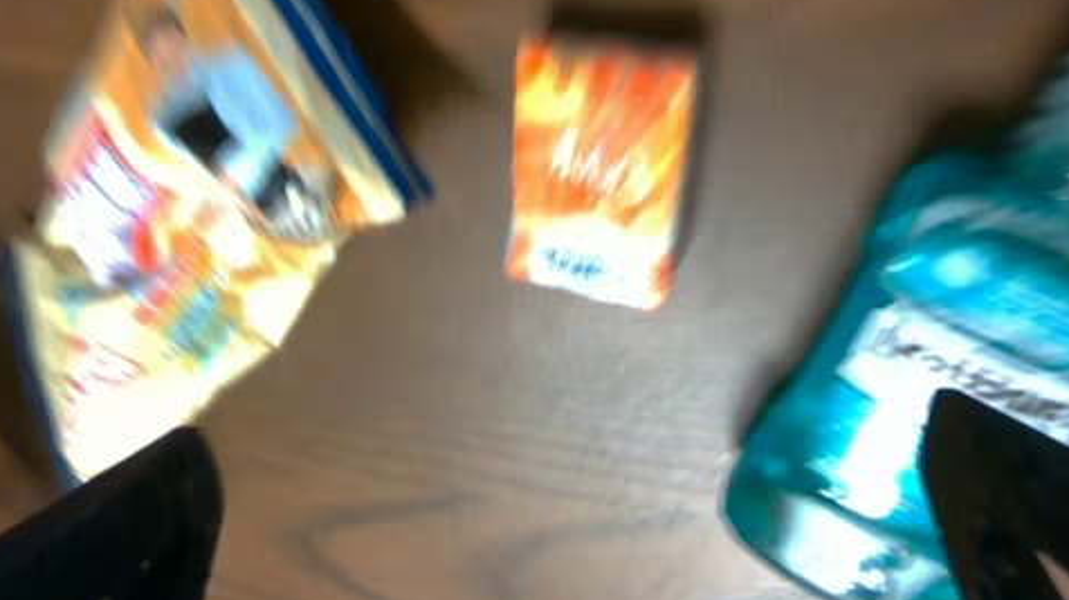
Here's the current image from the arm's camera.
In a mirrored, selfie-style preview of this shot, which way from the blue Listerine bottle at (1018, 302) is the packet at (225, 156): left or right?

right

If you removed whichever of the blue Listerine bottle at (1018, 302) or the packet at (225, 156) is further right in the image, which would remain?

the packet

